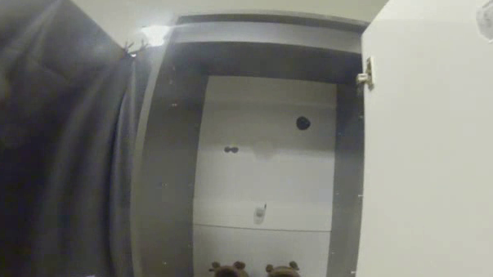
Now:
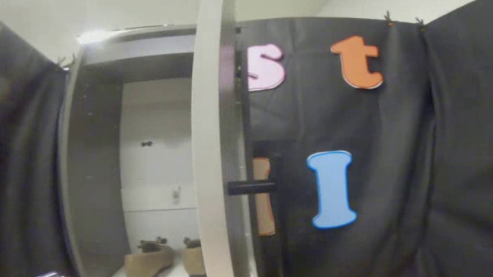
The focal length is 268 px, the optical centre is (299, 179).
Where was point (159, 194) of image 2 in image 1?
[240, 210]
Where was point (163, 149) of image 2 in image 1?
[251, 159]
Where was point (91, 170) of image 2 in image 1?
[167, 174]
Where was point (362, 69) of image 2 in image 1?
hidden
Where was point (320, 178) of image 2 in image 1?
hidden
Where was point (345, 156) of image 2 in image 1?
hidden
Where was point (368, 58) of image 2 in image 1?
hidden
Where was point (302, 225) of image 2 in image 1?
hidden
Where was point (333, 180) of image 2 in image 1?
hidden
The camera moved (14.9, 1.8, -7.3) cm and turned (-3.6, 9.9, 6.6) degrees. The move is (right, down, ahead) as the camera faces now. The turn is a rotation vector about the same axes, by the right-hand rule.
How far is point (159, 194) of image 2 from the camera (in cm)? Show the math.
Same point in image 1: (240, 210)
Lens distortion: too large to triangulate
Depth ≈ 69.4 cm
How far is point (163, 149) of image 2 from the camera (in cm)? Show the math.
Same point in image 1: (251, 159)
Lens distortion: too large to triangulate
Depth ≈ 70.0 cm
